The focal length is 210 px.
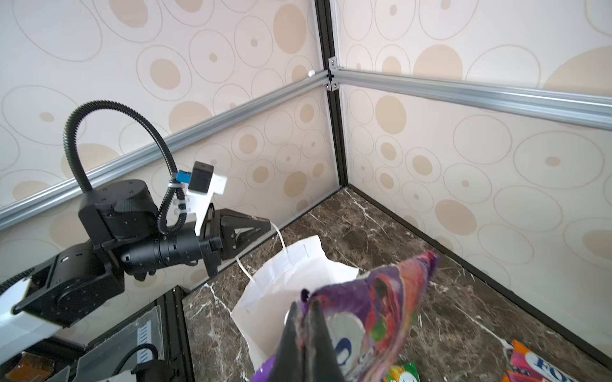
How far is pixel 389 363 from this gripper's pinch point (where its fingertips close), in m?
0.057

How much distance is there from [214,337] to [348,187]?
26.18 inches

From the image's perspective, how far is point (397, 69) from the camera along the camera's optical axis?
514mm

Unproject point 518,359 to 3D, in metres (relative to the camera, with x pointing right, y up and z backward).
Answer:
(0.408, -0.307, -0.410)

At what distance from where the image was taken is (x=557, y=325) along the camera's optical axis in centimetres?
46.5

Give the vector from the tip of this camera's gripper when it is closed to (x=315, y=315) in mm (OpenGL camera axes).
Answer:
(5, 6, 13)

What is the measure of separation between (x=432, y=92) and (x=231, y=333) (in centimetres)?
73.5

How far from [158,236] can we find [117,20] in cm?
40.9

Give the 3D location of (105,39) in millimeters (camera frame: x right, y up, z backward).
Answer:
(-383, 269, -409)

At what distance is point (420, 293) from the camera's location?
0.131 meters

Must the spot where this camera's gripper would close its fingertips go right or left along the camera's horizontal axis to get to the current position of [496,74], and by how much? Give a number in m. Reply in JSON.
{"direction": "right", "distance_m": 0.328}

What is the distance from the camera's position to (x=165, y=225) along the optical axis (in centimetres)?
29.6

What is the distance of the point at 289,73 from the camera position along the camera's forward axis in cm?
63.5

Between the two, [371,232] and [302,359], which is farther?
[371,232]

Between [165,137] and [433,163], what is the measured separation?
2.238 ft

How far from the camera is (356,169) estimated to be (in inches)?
33.82

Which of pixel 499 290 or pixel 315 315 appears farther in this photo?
pixel 499 290

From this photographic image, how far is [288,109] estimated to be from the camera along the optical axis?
2.232ft

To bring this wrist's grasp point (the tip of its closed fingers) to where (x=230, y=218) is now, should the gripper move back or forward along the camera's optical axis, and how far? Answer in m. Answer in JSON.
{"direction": "forward", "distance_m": 0.239}

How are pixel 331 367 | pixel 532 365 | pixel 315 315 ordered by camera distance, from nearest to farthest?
pixel 331 367 < pixel 315 315 < pixel 532 365

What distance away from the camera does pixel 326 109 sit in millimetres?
764

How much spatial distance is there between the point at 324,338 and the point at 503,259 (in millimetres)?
666

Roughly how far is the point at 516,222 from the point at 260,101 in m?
0.664

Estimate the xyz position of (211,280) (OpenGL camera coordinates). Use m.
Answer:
(-0.316, -0.286, -0.716)

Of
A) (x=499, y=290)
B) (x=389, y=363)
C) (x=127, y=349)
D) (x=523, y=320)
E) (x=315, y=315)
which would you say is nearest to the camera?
(x=315, y=315)

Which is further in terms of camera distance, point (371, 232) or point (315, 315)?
point (371, 232)

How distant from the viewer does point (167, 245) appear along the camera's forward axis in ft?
0.987
